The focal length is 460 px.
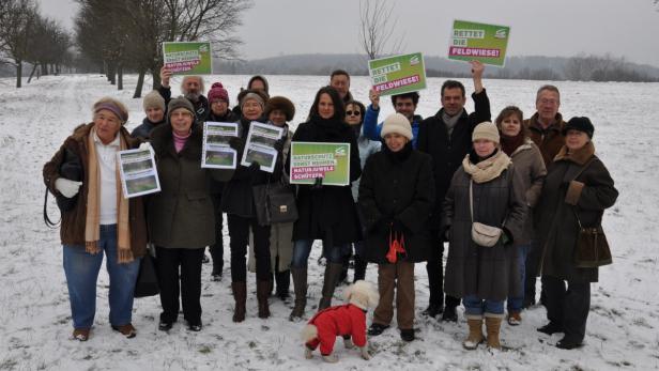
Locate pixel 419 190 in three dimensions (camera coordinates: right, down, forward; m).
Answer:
(0.96, 0.06, 4.93)

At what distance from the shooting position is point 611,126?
1986 centimetres

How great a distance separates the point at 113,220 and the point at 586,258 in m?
4.92

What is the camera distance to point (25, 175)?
12672mm

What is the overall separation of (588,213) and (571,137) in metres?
0.83

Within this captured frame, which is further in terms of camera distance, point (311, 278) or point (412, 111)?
point (311, 278)

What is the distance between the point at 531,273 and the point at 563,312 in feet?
2.08

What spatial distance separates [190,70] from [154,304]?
3.32m

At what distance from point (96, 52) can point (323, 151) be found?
164 ft

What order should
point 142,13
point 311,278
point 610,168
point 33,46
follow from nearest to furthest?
point 311,278
point 610,168
point 142,13
point 33,46

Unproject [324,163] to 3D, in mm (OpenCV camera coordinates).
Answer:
(-53, -248, 5137)

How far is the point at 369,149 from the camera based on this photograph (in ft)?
20.2

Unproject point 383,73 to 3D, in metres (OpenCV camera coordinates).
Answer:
(0.69, -1.44, 5.97)

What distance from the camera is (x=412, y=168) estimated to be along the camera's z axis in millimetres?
4957

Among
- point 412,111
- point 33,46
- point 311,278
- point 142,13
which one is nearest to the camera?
point 412,111

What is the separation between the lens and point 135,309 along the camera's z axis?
5.79 m

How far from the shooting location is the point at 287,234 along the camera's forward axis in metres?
5.60

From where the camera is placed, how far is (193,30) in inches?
1148

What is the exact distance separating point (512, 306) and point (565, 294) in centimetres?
65

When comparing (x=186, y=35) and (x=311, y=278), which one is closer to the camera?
(x=311, y=278)

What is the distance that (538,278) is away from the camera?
737 cm

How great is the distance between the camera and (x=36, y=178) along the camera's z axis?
12.5 m

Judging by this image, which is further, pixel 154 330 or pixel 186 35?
pixel 186 35
